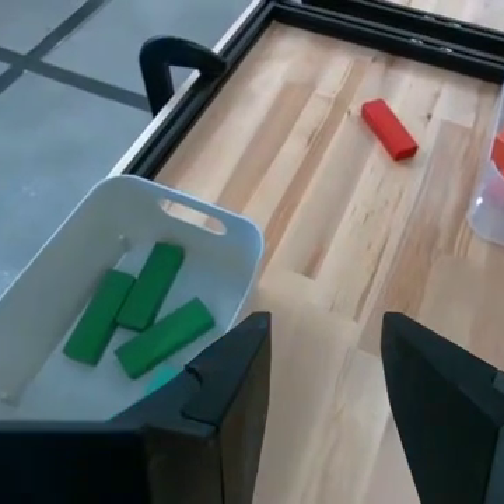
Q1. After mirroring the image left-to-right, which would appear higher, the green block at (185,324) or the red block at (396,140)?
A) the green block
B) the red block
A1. B

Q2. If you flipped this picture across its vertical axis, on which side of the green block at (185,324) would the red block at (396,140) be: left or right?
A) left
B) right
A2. A

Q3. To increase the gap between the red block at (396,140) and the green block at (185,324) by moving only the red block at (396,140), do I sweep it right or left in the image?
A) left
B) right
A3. B

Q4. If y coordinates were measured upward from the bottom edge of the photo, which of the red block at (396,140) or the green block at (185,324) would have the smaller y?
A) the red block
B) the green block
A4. B

